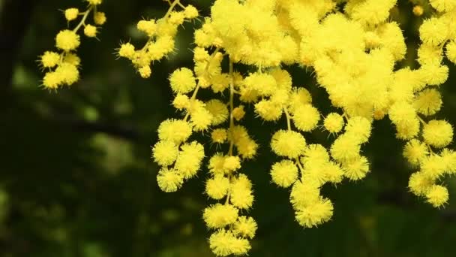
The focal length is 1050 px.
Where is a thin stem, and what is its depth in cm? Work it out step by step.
Position in the image: (231, 105)
Edge pixels: (231, 60), (231, 155)
Size in pixels = 155 - 60 = 95 px
True size ≈ 2.1 cm
Depth = focal length × true size / size in pixels = 1050 × 2.1 / 95 = 23.2 cm
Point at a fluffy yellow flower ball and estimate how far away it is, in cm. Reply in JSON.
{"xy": [315, 213], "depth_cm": 22.4}
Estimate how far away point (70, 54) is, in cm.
24.7
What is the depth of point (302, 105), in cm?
22.8
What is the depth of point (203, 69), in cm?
22.9
